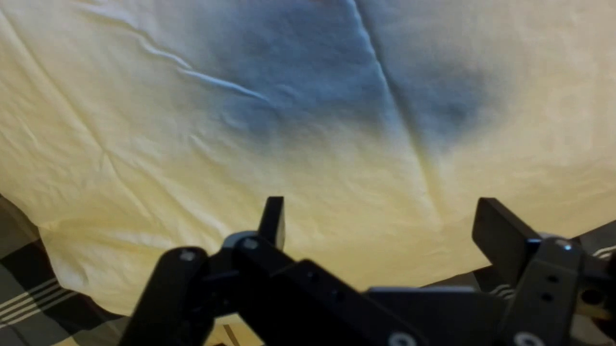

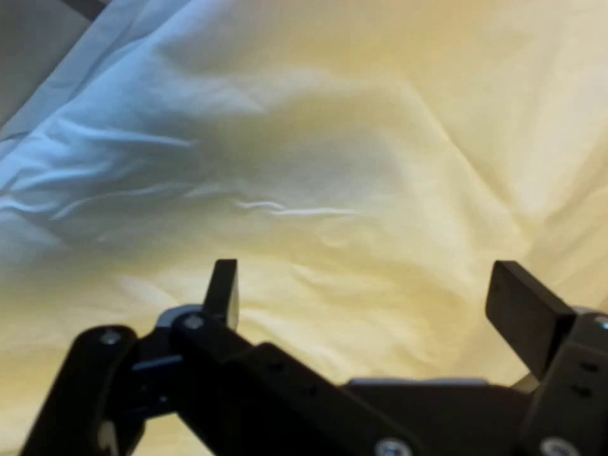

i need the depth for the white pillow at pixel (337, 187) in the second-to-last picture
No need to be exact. ~25 cm
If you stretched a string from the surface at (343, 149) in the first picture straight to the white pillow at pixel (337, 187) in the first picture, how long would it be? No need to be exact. ~3 cm
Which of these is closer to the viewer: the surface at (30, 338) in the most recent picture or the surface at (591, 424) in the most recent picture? The surface at (591, 424) in the most recent picture
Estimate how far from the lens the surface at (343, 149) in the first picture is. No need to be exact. ~24 cm
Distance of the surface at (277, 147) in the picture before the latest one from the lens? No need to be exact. ~24 cm
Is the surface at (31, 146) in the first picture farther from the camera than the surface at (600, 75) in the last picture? No
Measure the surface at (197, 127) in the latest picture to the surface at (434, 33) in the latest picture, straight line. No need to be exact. ~13 cm
